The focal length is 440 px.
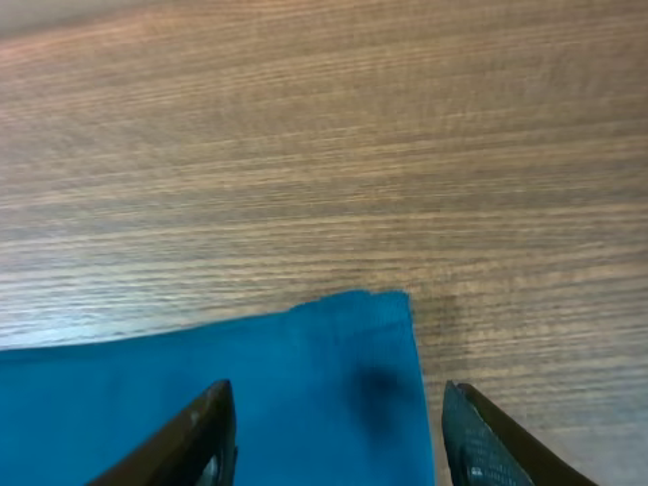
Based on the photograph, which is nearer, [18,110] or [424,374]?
[424,374]

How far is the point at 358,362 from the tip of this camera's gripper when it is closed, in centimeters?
4.5

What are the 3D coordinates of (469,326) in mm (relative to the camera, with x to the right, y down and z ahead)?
(46, 26, 136)

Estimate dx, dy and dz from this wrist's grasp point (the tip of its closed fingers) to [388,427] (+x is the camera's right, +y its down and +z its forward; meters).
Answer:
(0.014, 0.022, 0.037)

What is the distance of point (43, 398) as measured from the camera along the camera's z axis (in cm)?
15.4

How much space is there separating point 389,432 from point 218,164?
0.368ft

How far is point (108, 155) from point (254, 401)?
0.369 feet

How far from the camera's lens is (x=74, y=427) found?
149mm

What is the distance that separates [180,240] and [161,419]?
61 mm

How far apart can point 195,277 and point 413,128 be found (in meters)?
0.095

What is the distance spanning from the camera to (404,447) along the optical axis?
0.426ft

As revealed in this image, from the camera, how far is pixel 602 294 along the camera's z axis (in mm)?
132

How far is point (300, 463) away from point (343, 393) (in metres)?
0.024

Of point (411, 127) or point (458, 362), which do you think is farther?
point (411, 127)

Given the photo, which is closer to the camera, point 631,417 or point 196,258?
point 631,417

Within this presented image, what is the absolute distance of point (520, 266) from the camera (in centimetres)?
13.9

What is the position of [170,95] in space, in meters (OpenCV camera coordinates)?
(-0.062, -0.060, 0.182)

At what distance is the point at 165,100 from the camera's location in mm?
181

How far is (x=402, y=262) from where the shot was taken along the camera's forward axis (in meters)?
0.146

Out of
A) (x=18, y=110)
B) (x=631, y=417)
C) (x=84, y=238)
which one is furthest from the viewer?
(x=18, y=110)

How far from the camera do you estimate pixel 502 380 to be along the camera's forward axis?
13.0cm

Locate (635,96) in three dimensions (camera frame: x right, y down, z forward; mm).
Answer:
(111, -52, 148)

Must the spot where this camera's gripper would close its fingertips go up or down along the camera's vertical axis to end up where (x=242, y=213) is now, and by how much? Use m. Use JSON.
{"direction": "up", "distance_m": 0.045}

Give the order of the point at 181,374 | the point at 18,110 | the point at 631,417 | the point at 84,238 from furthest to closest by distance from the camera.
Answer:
the point at 18,110 → the point at 84,238 → the point at 181,374 → the point at 631,417

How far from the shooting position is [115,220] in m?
0.169

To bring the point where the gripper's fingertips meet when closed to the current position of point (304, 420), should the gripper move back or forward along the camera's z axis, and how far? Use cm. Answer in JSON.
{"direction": "forward", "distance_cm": 4.2}

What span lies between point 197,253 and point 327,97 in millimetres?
76
